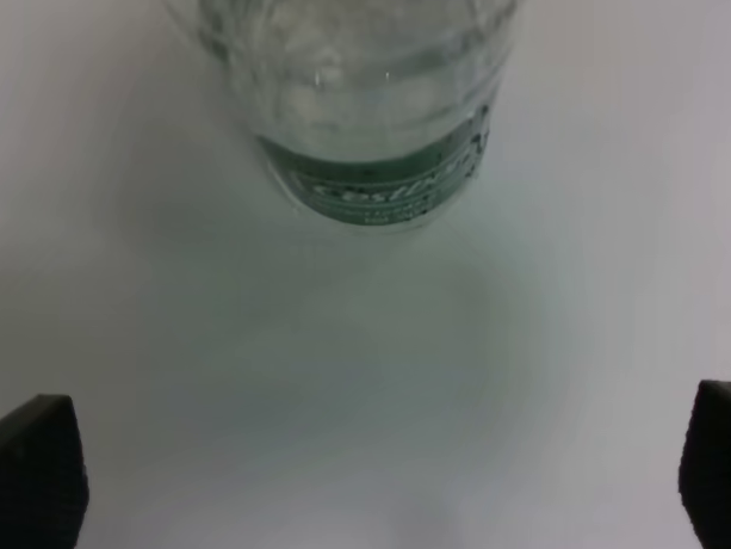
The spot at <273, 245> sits 118 mm from the camera.
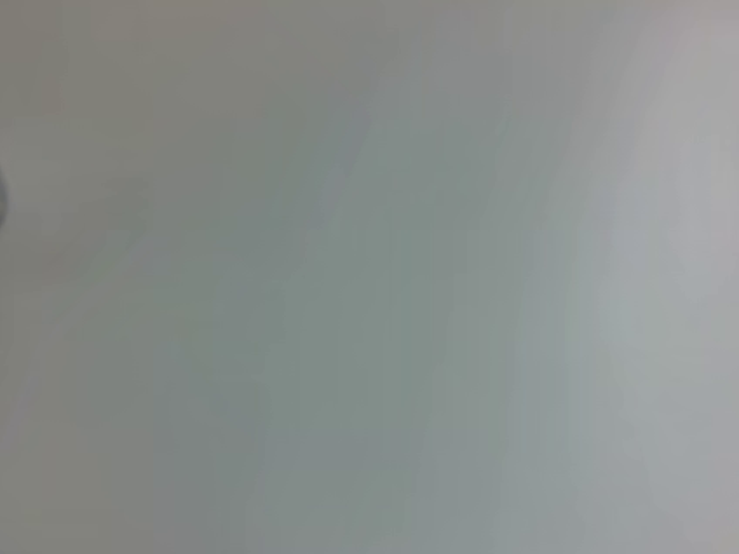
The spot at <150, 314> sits 321 mm from the camera.
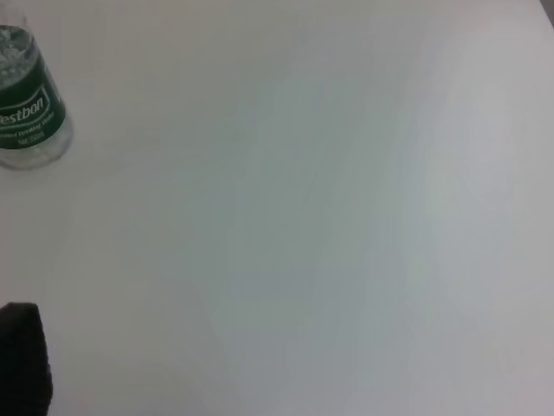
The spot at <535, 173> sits 335 mm from the camera.
